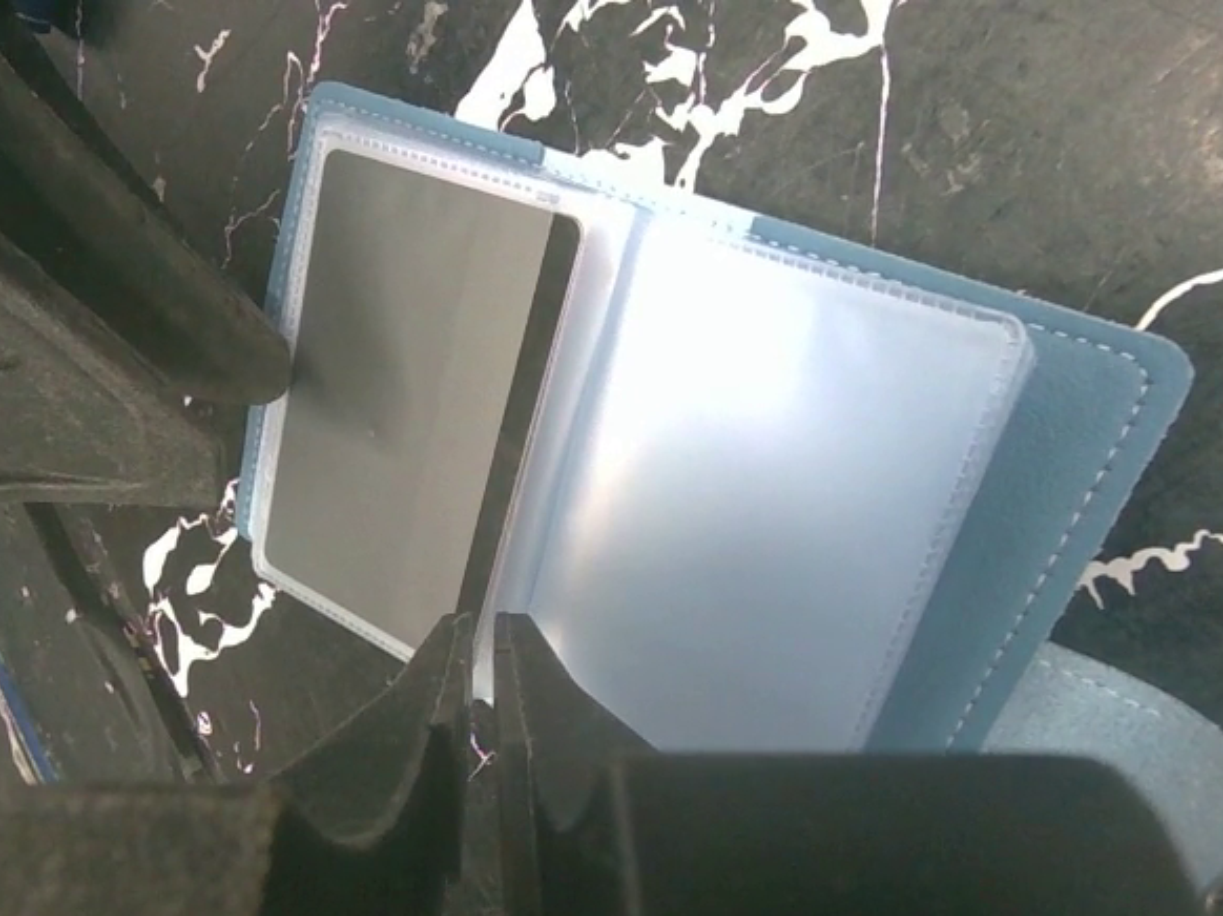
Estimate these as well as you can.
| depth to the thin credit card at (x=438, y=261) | 156 mm |
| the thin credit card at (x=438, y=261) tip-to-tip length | 87 mm |
